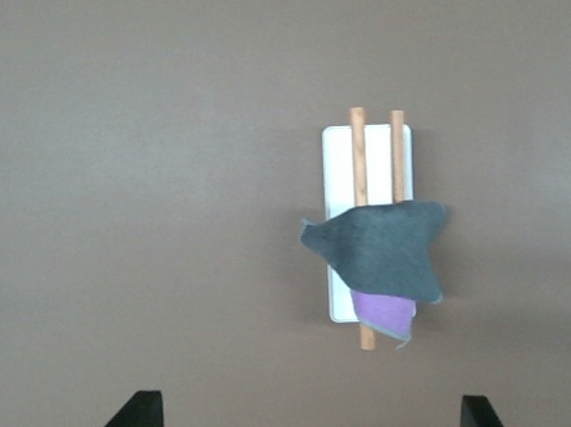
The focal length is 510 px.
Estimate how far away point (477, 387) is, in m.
0.64
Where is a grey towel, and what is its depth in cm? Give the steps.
Location: (374, 246)
Edges: (370, 293), (374, 206)
Size in the image = √((374 − 370)² + (293 − 206)²) = 87 px
Real size ≈ 8.5 cm
Depth = focal length × real size ÷ size in the image = 510 × 8.5 ÷ 87 = 49.8 cm
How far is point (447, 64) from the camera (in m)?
0.62
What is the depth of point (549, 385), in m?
0.64
